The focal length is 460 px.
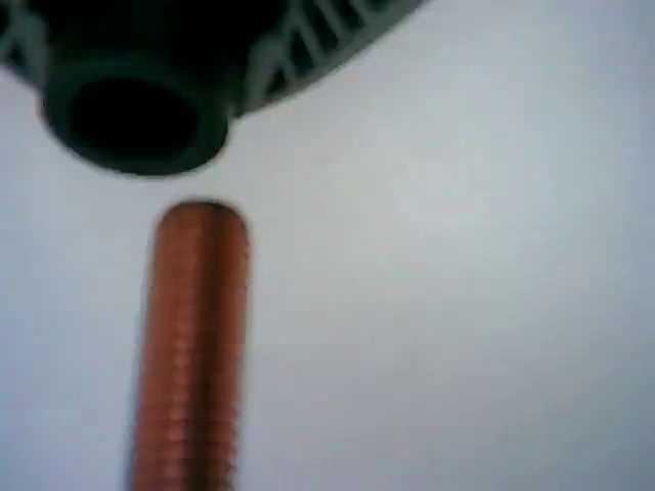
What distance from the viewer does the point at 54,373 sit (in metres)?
0.21

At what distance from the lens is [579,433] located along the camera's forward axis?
22.5cm

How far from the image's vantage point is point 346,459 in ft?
0.67

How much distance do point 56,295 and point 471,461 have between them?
21.0 centimetres

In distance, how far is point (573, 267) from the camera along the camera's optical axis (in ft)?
0.86

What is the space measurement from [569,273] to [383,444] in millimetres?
142

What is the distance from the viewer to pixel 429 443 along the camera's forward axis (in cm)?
21.3

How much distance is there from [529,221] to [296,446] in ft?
0.58

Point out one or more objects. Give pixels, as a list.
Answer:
- bolt (194, 338)
- sleeve (133, 118)

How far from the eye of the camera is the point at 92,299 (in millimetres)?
228

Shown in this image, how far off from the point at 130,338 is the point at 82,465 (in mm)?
56

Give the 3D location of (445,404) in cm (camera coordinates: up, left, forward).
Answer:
(-8.0, -6.0, 22.4)

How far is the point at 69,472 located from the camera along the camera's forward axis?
18.7 centimetres

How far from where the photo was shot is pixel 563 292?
26.0cm

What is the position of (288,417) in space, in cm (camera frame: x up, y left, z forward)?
(-8.1, 1.5, 21.1)
